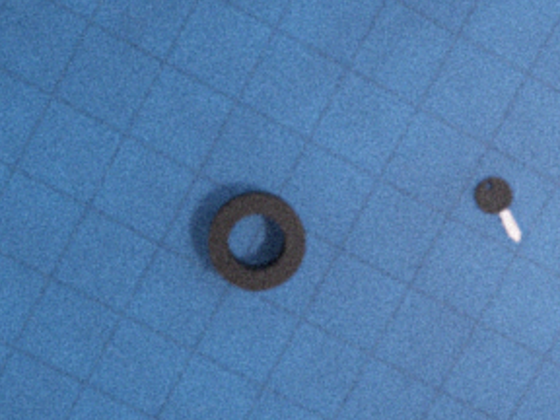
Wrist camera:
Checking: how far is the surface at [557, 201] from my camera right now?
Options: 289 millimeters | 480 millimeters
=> 480 millimeters
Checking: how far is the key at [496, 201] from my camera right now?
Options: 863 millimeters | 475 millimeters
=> 475 millimeters
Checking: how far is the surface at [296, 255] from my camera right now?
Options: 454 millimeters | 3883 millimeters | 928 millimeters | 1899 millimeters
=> 454 millimeters
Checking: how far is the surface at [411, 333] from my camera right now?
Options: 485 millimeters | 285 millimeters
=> 485 millimeters
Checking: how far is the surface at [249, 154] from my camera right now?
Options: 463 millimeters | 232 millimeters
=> 463 millimeters
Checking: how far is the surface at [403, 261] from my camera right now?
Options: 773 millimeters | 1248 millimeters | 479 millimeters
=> 479 millimeters
